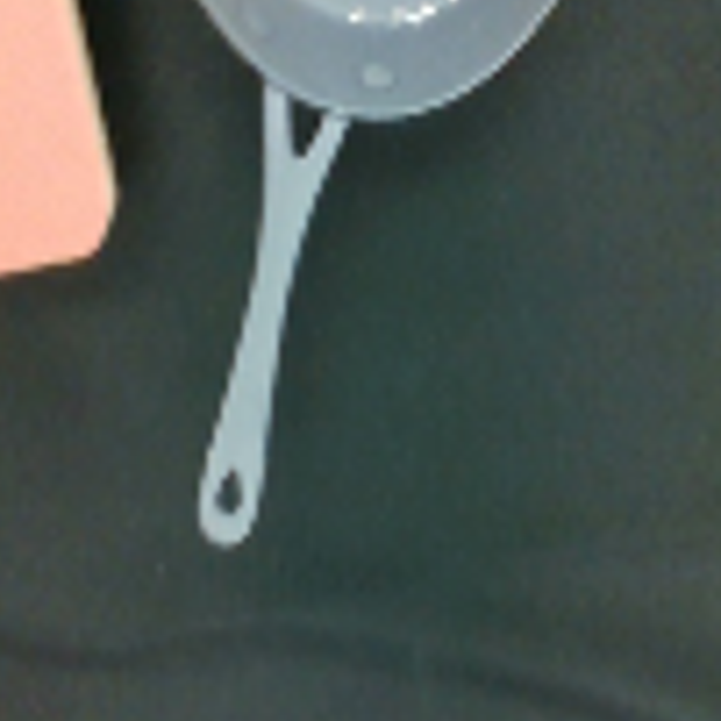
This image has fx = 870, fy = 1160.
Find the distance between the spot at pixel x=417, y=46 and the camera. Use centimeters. 23.4 cm
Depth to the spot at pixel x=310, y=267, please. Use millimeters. 269 mm
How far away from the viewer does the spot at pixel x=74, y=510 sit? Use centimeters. 29.6 cm
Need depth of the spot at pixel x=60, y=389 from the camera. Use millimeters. 281 mm
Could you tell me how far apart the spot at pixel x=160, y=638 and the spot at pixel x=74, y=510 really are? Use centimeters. 4.9 cm
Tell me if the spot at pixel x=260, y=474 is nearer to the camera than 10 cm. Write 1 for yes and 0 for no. 0
